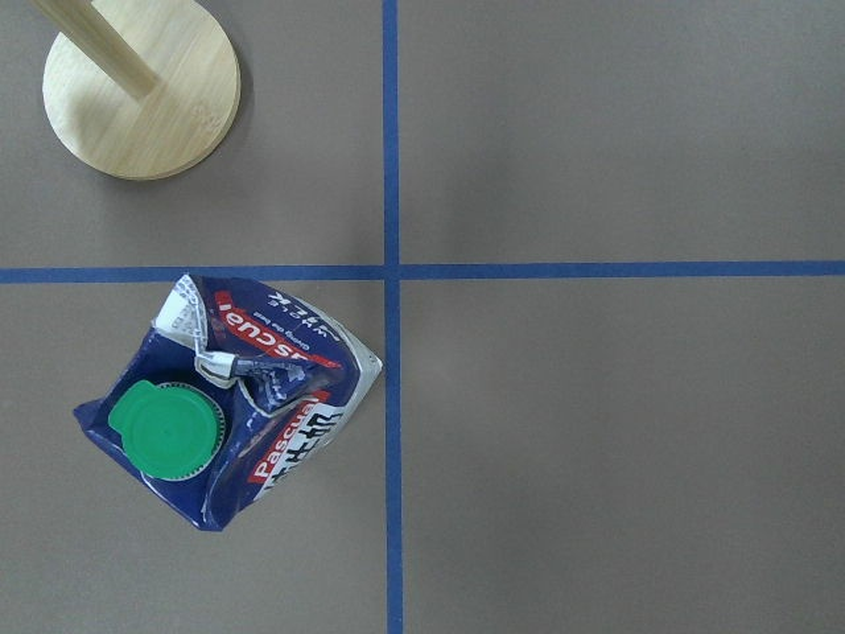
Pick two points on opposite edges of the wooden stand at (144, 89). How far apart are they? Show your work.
Physical span ≈ 12.9 cm
Endpoints: (44, 89), (239, 89)
Span in the image = 239 - 44 = 195 px
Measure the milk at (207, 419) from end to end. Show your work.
Physical span ≈ 10.4 cm
Endpoints: (151, 490), (302, 301)
Span in the image = √((302 - 151)² + (490 - 301)²) = 242 px
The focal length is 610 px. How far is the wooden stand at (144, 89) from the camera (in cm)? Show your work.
Depth = focal length · physical span / span in the image = 610 · 12.9 / 195 = 40.4 cm
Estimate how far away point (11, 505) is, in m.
0.40
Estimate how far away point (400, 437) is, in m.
0.41
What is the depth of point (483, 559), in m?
0.40
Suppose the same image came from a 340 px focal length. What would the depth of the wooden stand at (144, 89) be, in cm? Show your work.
Depth = focal length · physical span / span in the image = 340 · 12.9 / 195 = 22.5 cm
